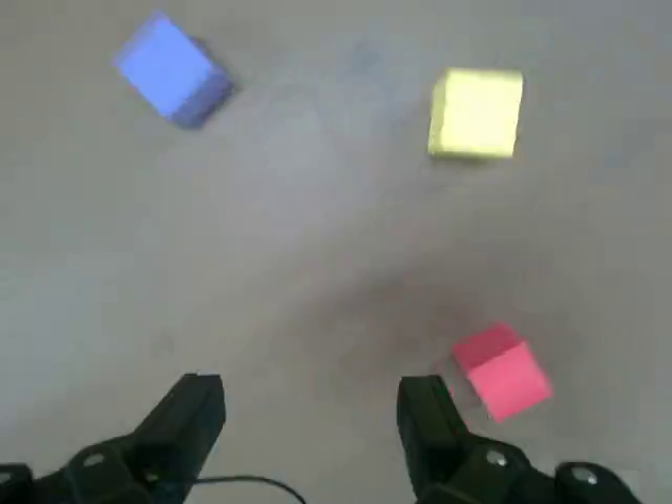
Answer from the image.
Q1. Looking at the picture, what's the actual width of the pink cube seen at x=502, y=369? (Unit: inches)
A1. ~2.4 inches.

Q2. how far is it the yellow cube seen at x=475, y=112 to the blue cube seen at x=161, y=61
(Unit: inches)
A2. ~10.3 inches.

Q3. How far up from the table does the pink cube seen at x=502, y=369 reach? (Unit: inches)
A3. ~2.4 inches.

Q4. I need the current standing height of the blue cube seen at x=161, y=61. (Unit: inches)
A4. ~2.3 inches.

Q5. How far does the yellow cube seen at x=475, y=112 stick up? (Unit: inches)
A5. ~2.3 inches.

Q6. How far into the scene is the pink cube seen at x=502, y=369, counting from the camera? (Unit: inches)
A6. ~14.8 inches.

